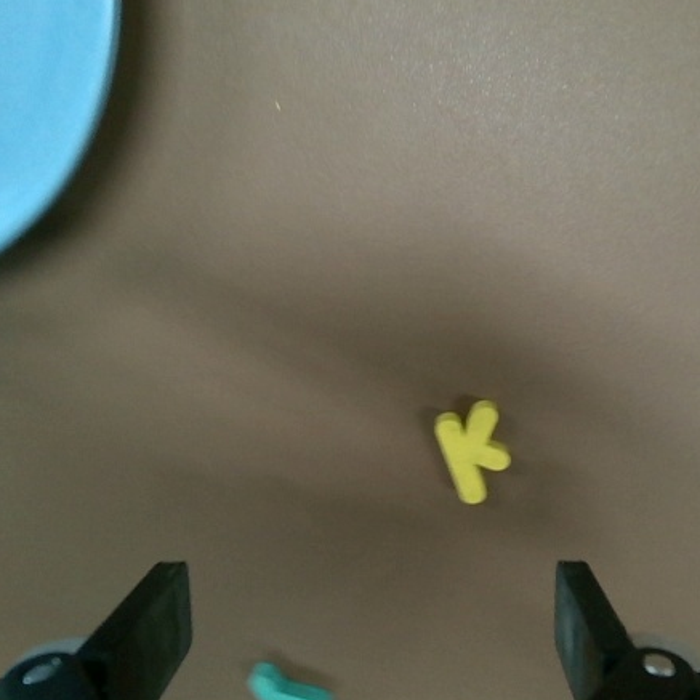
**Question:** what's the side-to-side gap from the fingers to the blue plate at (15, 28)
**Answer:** Left by 4.5 inches.

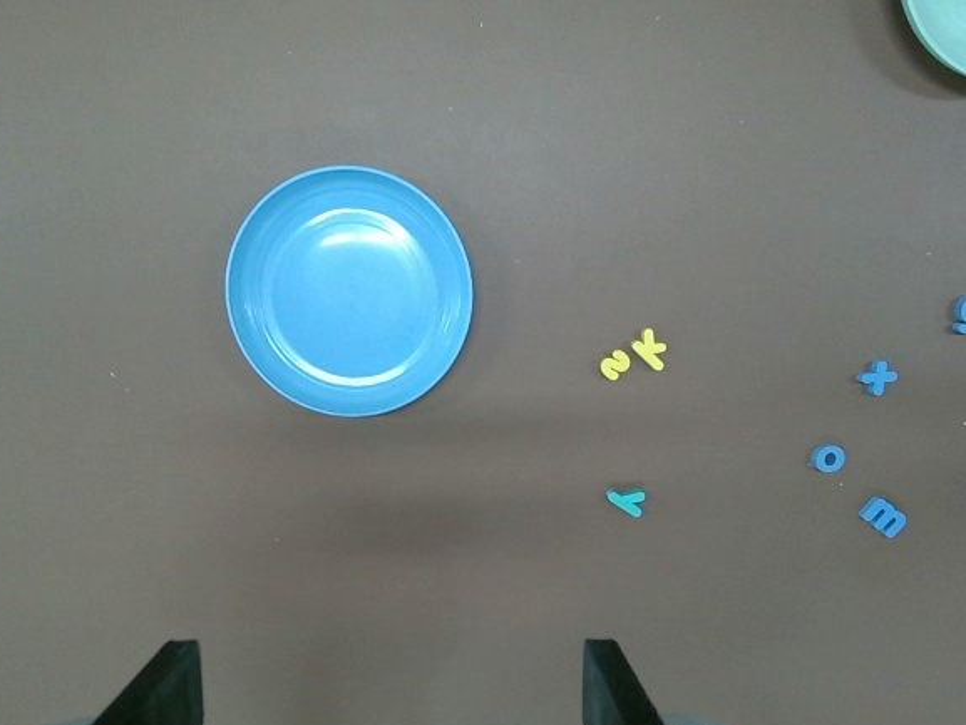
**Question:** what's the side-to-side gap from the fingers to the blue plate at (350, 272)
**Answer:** Left by 2.4 inches.

